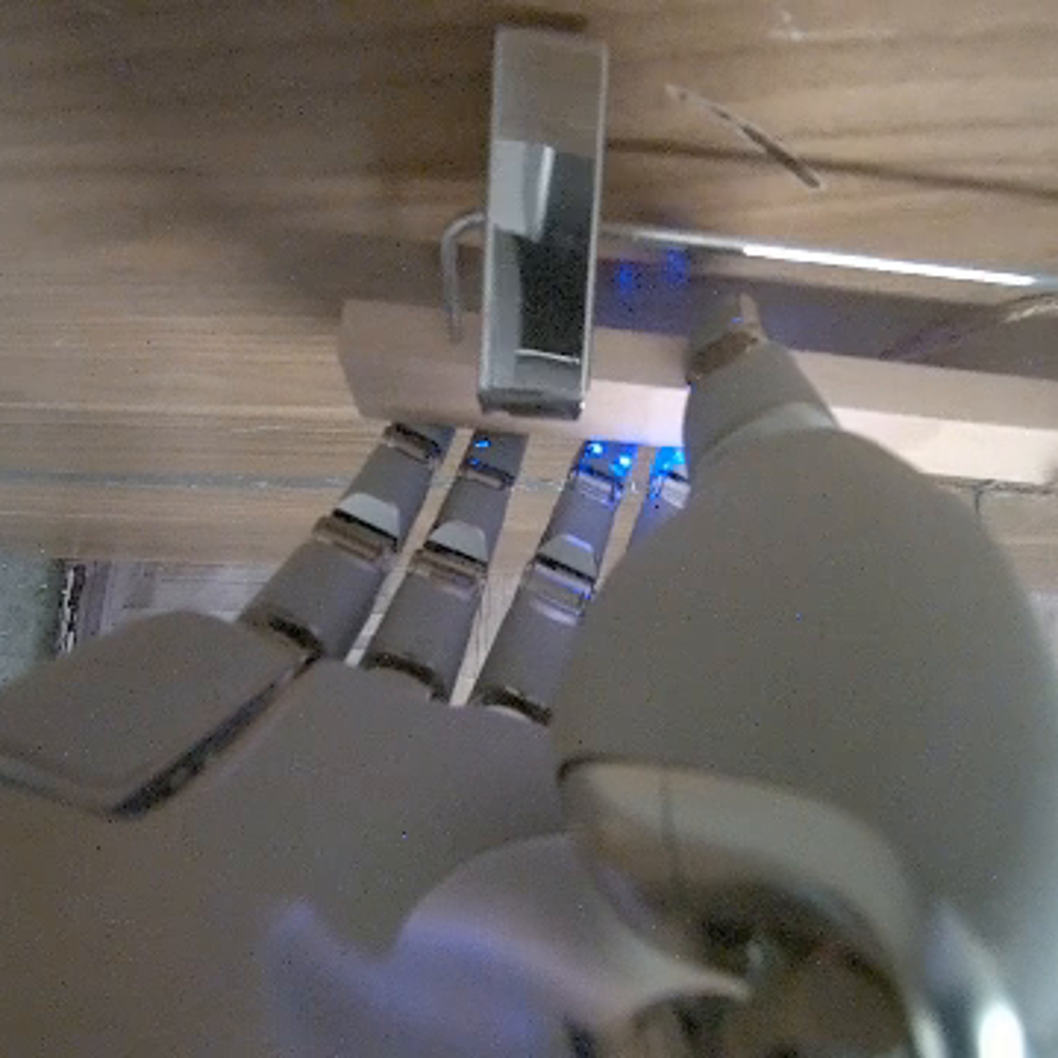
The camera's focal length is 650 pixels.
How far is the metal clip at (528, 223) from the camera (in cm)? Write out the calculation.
Physical size ≈ 1.7 cm
Edge pixels: (482, 220), (597, 228)
Size in the image = √((597 − 482)² + (228 − 220)²) = 115 px
Distance = focal length × physical size ÷ size in the image = 650 × 1.7 ÷ 115 = 9.6 cm
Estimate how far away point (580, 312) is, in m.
0.10
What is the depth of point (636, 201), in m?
0.13
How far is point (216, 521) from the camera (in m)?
0.43
